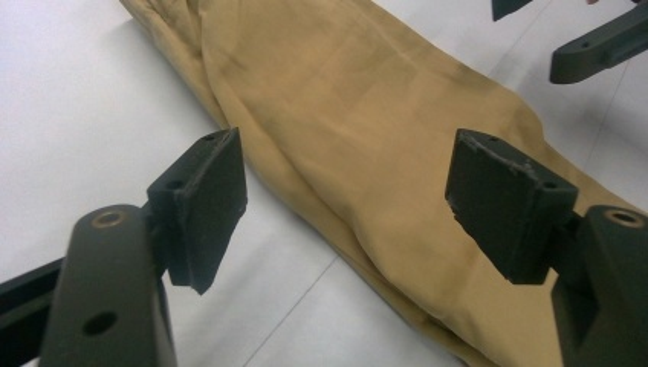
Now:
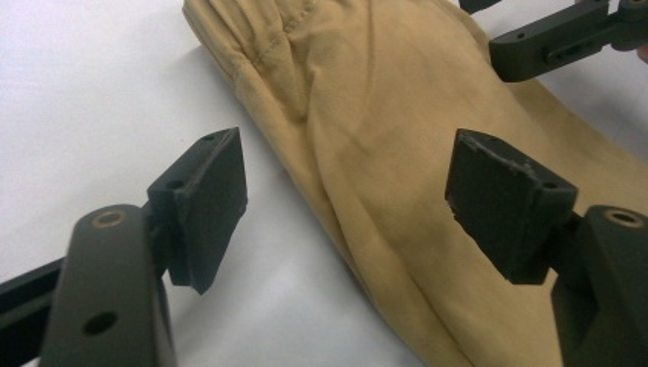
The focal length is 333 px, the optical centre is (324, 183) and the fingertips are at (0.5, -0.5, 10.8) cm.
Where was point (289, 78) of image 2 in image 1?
[187, 23]
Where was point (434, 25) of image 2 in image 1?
out of view
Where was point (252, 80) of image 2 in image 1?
[160, 27]
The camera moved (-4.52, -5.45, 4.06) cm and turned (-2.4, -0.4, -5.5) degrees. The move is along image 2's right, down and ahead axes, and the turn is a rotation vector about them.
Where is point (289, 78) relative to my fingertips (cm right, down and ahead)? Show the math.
Same point in image 1: (187, 23)
Lens distortion: small
Without the rotation = (187, 23) rotated by (2.4, 0.4, 5.5) degrees = (204, -7)
Shift in x = 204 − 289 = -85 px
Pixels from centre = 204 − 324 = -120 px
Depth = (focal length × move right − pixels from centre × move ahead) ÷ shift = (333 × (-4.52) − (-120) × 4.06) ÷ (-85) = (-1505.16 − (-487.2)) ÷ (-85) = -1017.96 ÷ (-85) = 12.0 cm
Right of the camera = (x − centre x) × depth ÷ focal length = (289 − 324) × 12.0 ÷ 333 = -1.3 cm
Down from the camera = (y − centre y) × depth ÷ focal length = (78 − 183) × 12.0 ÷ 333 = -3.8 cm
From the fingertips = (right, down, depth) − fingertips = (-1.3, -3.8, 12.0) − (0.5, -0.5, 10.8) = (-1.8, -3.3, 1.2) cm
Is that point where the fingertips would close? no
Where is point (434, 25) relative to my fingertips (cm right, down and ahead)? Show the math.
Same point in image 1: out of view, so can't triangulate
Estimated depth ≈ 12.2 cm
Right of the camera = (x − centre x) × depth ÷ focal length = (434 − 324) × 12.2 ÷ 333 = 4.0 cm
Down from the camera = (y − centre y) × depth ÷ focal length = (25 − 183) × 12.2 ÷ 333 = -5.8 cm
From the fingertips = (right, down, depth) − fingertips = (4.0, -5.8, 12.2) − (0.5, -0.5, 10.8) = (3.5, -5.3, 1.4) cm
Is that point where the fingertips would close? no
